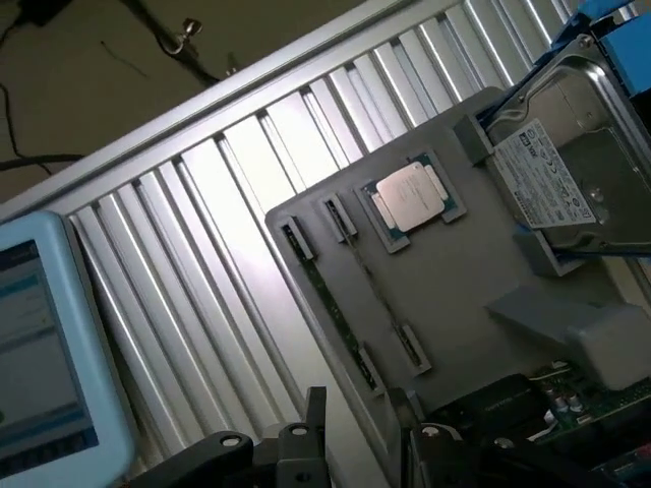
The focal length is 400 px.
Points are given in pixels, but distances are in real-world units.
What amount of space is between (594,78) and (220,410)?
1.046 ft

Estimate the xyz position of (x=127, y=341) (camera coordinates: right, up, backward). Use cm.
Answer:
(-16.1, -7.6, -32.5)

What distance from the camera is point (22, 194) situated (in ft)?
1.101

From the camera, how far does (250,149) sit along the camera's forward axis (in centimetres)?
32.2

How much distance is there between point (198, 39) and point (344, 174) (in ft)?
3.618

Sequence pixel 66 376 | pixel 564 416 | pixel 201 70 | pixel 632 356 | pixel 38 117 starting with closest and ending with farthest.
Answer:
pixel 632 356, pixel 564 416, pixel 66 376, pixel 201 70, pixel 38 117

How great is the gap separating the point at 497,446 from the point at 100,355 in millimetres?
286

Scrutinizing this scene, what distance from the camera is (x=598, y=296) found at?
300mm

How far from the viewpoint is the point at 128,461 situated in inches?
11.37

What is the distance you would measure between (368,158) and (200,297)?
173 mm

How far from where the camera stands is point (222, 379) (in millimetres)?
319

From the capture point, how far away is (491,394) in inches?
10.52

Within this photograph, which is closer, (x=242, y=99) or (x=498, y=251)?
(x=498, y=251)

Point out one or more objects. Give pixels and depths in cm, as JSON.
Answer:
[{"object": "square silver processor chip", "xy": [410, 196], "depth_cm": 29.4}, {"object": "grey parts tray", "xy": [459, 296], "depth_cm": 30.4}, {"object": "ram", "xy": [332, 302], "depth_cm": 30.6}, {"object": "slatted metal table", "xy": [223, 204], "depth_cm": 32.3}, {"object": "hard drive", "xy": [569, 173], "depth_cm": 20.6}]

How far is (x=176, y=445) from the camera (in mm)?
320

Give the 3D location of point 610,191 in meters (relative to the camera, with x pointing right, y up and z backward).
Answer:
(0.133, 0.027, -0.184)

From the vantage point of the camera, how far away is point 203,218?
32.6 centimetres

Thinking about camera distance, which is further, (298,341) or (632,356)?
(298,341)
